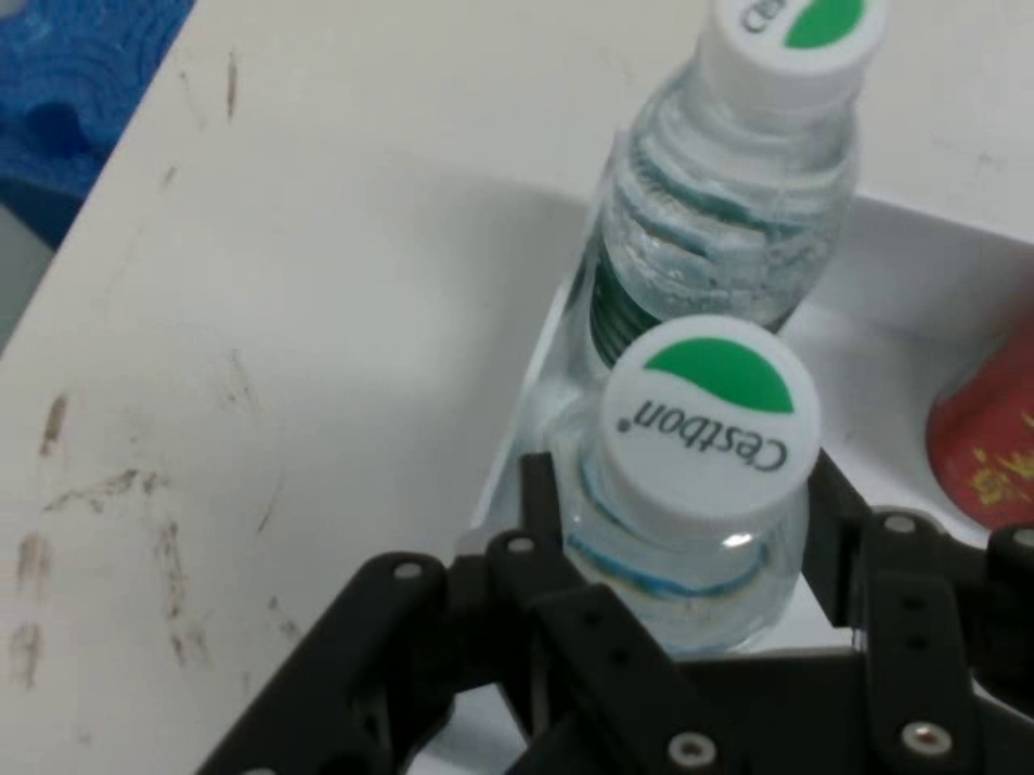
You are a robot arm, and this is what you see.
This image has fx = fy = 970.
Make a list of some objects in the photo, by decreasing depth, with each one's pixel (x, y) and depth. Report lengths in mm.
- blue plastic object: [73, 73], 455 mm
- white box: [907, 299], 324 mm
- red can: [979, 433], 291 mm

